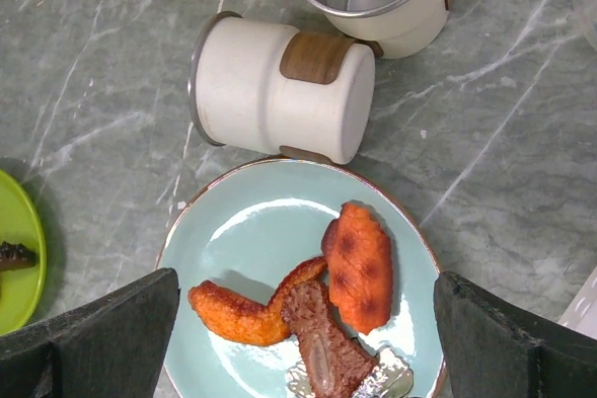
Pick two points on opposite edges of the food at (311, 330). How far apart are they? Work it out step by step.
True size ≈ 7.1 cm
Opposite edges: (287, 294), (353, 391)
Apparent size = √((353 - 287)² + (391 - 294)²) = 117 px
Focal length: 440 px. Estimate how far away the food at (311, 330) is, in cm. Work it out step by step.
Depth = focal length × true size / apparent size = 440 × 7.1 / 117 = 26.7 cm
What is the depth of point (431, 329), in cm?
25.2
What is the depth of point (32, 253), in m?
0.359
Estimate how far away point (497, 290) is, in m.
0.255
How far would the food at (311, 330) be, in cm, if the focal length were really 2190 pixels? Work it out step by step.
Depth = focal length × true size / apparent size = 2190 × 7.1 / 117 = 132.9 cm
